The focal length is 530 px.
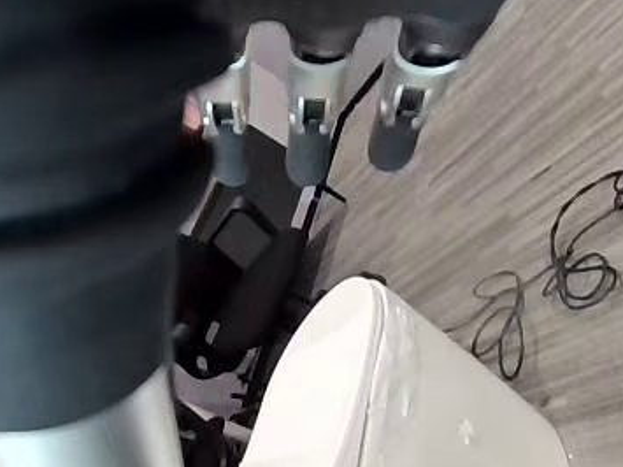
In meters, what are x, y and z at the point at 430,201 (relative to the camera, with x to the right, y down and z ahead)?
(0.383, -0.103, 1.743)

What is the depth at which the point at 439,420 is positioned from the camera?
2.317 ft

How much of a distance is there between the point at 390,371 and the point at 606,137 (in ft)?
2.499

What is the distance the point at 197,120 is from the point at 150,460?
0.156 feet

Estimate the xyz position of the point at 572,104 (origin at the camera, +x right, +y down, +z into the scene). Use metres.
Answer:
(0.623, -0.308, 1.307)

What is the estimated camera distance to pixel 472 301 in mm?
1227

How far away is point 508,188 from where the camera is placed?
136.6cm

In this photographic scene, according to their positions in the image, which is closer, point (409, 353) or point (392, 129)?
point (392, 129)

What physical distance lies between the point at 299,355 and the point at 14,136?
0.866 m

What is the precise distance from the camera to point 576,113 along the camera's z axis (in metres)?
1.273

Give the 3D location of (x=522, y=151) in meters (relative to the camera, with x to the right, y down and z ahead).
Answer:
(0.539, -0.209, 1.397)

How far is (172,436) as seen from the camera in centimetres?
6.4

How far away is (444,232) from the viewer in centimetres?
154.4

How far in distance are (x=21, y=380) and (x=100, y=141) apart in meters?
0.024

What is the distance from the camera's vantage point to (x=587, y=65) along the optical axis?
1343mm

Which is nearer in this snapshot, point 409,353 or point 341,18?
point 341,18

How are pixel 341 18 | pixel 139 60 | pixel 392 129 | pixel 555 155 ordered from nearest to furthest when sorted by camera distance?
pixel 139 60
pixel 341 18
pixel 392 129
pixel 555 155

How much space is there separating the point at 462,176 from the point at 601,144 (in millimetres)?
524

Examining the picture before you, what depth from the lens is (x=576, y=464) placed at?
2.586 ft

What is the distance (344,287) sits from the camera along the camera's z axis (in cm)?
88.6

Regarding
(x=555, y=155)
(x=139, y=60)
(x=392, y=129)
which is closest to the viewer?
(x=139, y=60)

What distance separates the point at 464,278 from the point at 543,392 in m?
0.439

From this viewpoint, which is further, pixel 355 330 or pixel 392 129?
pixel 355 330
